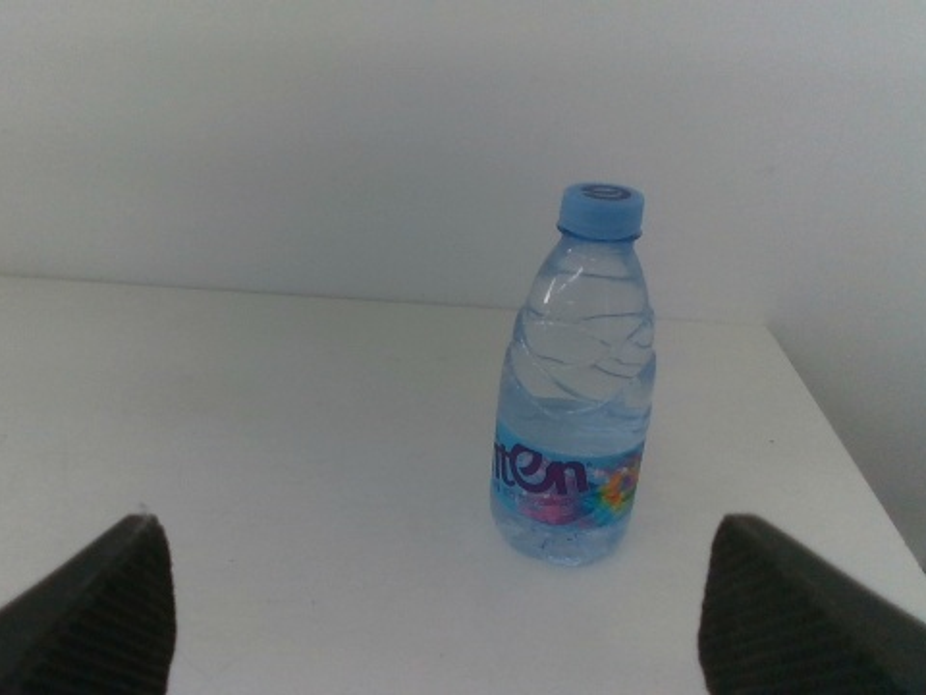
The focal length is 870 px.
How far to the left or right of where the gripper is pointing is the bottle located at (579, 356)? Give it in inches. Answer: Looks like 2.6 inches right.
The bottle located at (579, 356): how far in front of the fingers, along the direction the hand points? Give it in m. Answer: Estimated 0.223 meters.
